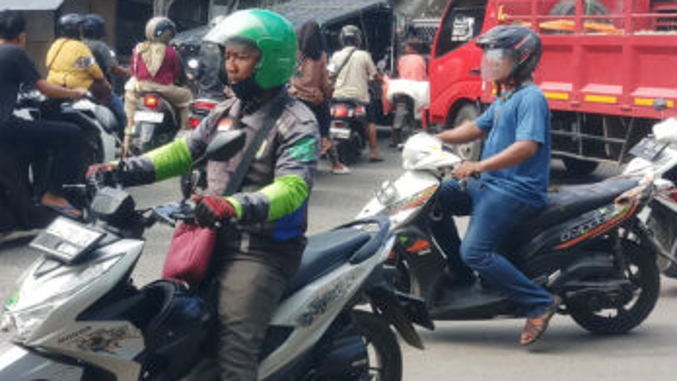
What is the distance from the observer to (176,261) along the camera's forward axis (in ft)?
12.7

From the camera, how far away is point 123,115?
10452 millimetres

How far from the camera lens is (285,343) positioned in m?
3.98

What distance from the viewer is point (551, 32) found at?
1249cm

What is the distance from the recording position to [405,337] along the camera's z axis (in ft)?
14.9

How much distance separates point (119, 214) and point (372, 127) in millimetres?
10993

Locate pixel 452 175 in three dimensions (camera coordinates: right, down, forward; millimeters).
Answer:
(571, -74, 5880)

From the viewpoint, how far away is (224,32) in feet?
12.4

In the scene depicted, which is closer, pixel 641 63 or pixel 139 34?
pixel 641 63

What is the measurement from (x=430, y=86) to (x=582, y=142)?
9.19ft

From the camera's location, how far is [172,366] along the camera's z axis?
3819 mm

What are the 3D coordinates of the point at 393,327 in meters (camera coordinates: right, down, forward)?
(0.22, 0.54, 4.60)

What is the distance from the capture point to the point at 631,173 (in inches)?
275

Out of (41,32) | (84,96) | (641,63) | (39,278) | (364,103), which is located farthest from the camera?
(41,32)

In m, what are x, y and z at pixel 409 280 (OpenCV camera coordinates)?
(0.37, 0.47, 6.12)

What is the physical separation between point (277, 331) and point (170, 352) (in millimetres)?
410

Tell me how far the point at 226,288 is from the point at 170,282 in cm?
20

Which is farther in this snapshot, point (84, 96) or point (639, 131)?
point (639, 131)

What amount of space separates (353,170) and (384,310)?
9336 mm

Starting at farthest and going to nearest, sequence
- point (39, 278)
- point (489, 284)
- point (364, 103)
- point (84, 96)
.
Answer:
point (364, 103) → point (84, 96) → point (489, 284) → point (39, 278)

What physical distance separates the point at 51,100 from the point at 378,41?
9.64 m

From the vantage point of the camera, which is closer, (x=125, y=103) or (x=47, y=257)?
(x=47, y=257)

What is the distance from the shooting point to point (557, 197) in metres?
6.24
